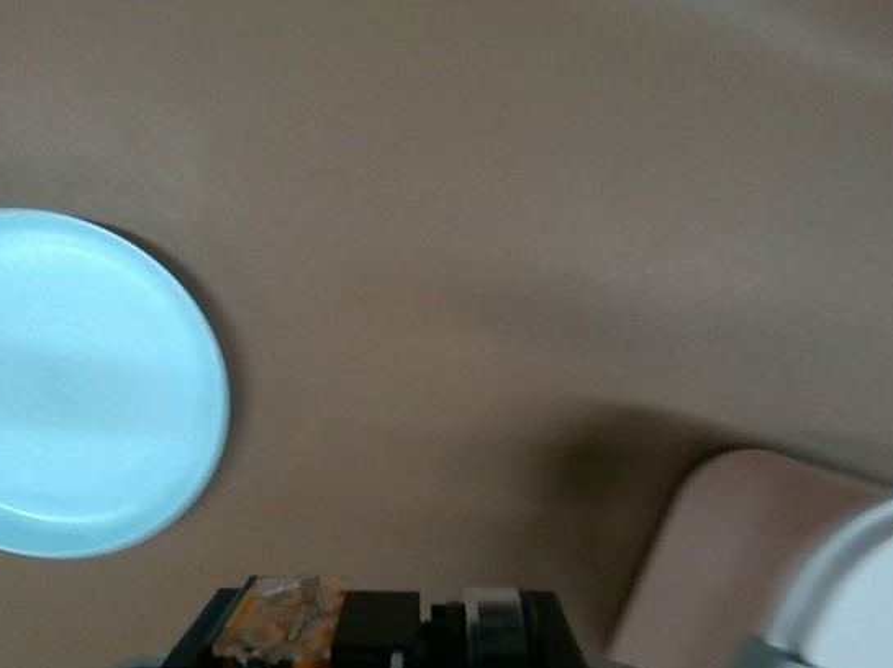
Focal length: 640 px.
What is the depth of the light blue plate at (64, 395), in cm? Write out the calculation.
Physical size ≈ 18.5 cm
Edge pixels: (62, 216), (62, 557)
Size in the image = 557 - 216 = 341 px
Depth = focal length * physical size / size in the image = 640 * 18.5 / 341 = 34.7 cm
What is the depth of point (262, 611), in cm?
13.6
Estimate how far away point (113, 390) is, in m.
0.343
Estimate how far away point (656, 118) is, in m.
0.350
